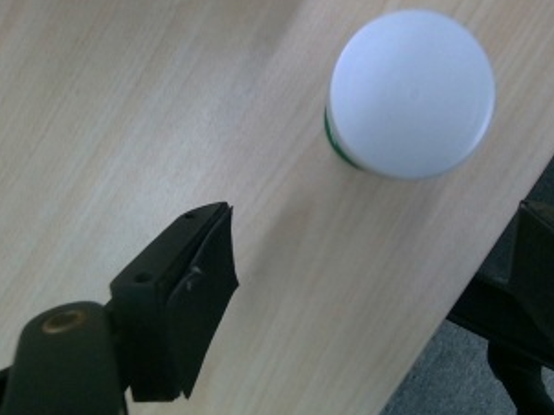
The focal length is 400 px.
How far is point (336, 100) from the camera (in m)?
0.089
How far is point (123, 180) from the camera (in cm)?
14.5
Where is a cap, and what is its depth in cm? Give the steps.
Position in the image: (413, 90)
Endpoints: (395, 178), (428, 12)
Size in the image = sqrt((428 - 395)^2 + (178 - 12)^2) = 169 px
True size ≈ 3.8 cm
Distance = focal length * true size / size in the image = 400 * 3.8 / 169 = 9.0 cm
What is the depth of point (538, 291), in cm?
8.9
